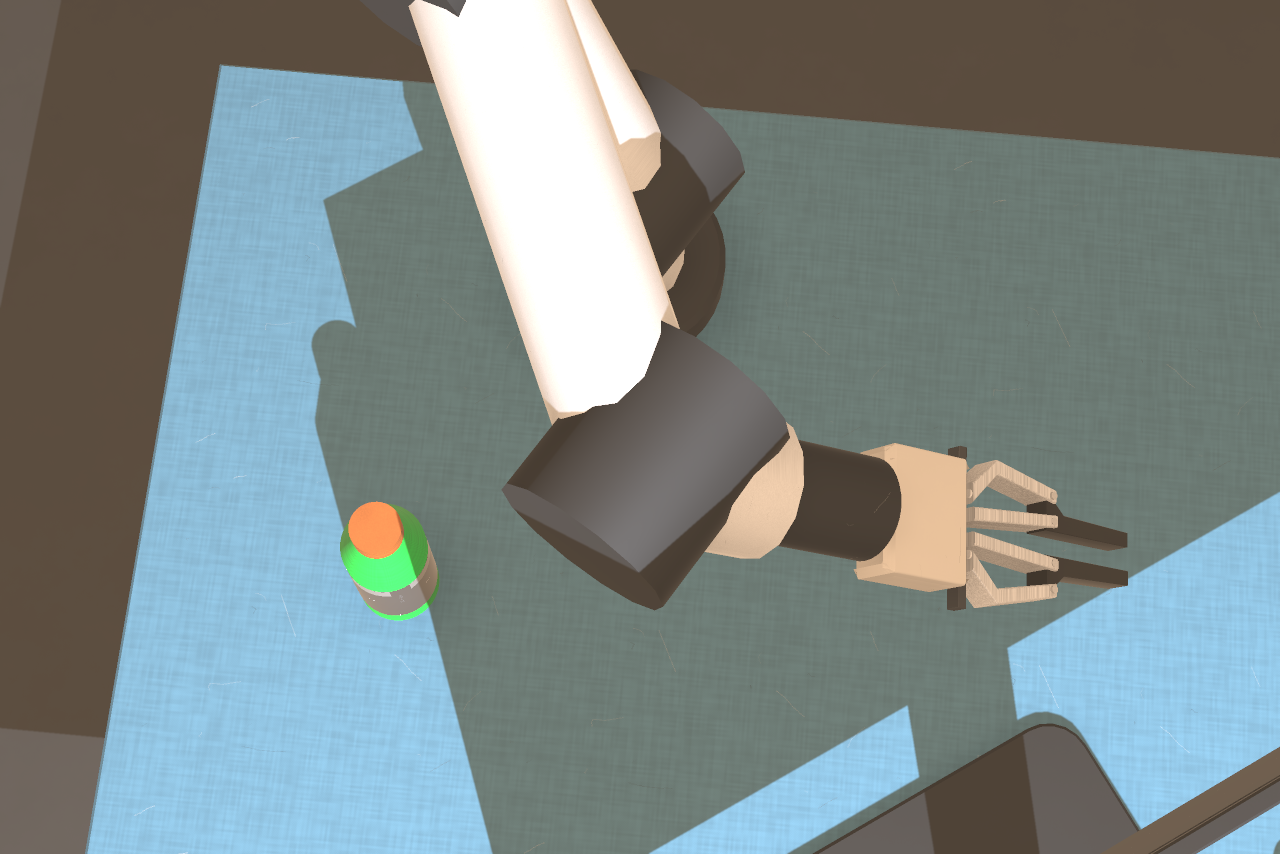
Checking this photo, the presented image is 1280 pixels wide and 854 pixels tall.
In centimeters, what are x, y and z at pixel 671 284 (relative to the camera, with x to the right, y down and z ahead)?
(2.0, -9.0, 129.9)

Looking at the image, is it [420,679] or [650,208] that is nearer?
[650,208]

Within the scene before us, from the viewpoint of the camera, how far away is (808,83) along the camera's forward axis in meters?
2.187

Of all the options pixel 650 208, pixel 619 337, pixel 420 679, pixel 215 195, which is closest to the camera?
pixel 619 337

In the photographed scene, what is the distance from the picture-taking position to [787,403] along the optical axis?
4.327 ft

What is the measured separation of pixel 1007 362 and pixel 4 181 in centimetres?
123.5

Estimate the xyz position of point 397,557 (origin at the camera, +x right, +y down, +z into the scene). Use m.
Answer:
(-0.138, 0.074, 1.171)

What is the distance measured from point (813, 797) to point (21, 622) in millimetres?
1041

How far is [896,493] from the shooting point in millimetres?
1075

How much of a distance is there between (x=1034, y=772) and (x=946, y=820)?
0.062 m

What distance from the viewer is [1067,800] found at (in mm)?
1235

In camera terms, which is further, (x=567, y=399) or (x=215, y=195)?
(x=215, y=195)

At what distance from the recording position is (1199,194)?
53.73 inches

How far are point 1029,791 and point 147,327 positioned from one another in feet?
3.867

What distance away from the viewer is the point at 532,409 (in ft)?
4.318

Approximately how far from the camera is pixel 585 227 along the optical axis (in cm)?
99.3

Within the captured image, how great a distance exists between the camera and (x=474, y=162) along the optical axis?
3.320 ft
